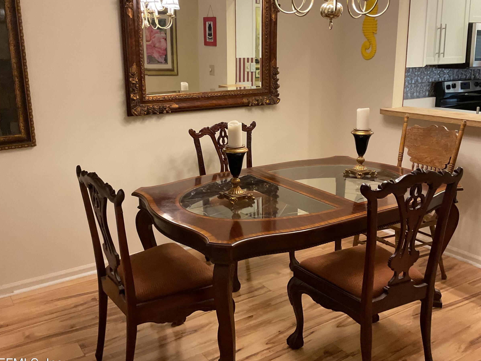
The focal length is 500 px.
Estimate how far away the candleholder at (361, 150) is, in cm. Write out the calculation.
Endpoints: (360, 129), (360, 178)
True span ≈ 30.6 cm
Span in the image = 178 - 129 = 49 px
Depth = focal length * true span / span in the image = 500 * 30.6 / 49 = 312.2 cm
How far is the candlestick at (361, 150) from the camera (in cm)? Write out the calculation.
Endpoints: (360, 129), (360, 178)
True span ≈ 30.6 cm
Span in the image = 178 - 129 = 49 px
Depth = focal length * true span / span in the image = 500 * 30.6 / 49 = 312.2 cm
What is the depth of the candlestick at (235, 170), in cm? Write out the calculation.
Endpoints: (226, 145), (235, 202)
True span ≈ 30.6 cm
Span in the image = sqrt((235 - 226)^2 + (202 - 145)^2) = 58 px
Depth = focal length * true span / span in the image = 500 * 30.6 / 58 = 263.8 cm
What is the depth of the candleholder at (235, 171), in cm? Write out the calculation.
Endpoints: (226, 145), (235, 202)
True span ≈ 30.7 cm
Span in the image = sqrt((235 - 226)^2 + (202 - 145)^2) = 58 px
Depth = focal length * true span / span in the image = 500 * 30.7 / 58 = 264.7 cm
